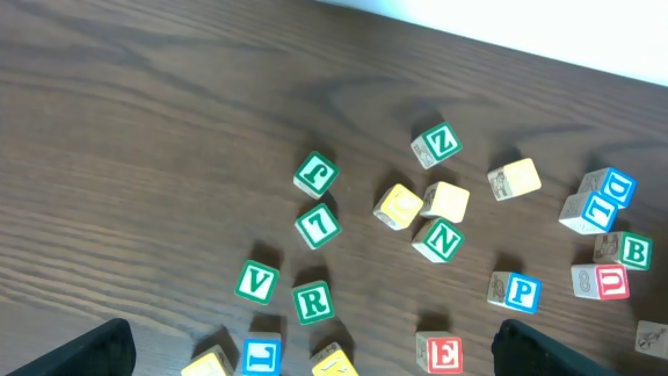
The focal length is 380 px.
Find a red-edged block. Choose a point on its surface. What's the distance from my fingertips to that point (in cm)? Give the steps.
Where the fingertips would meet: at (306, 342), depth ≈ 9.5 cm
Red-edged block: at (440, 359), depth ≈ 32.0 cm
Forward = object depth − fingertip depth = 32.0 − 9.5 = 22.5 cm
Right of the fingertips ≈ 11.2 cm
Down from the fingertips ≈ 9.4 cm
Total distance = √(forward² + right² + down²) = √(22.5² + 11.2² + 9.4²) = 26.8 cm
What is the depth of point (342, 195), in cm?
36.5
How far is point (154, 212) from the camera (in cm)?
34.9
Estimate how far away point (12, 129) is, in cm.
35.1
